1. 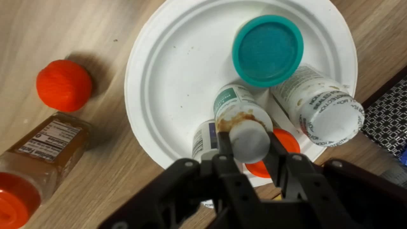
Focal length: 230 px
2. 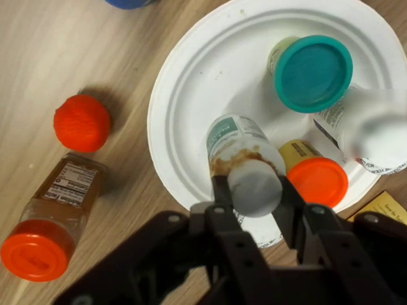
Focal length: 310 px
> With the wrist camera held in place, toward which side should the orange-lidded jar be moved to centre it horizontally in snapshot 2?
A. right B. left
A. right
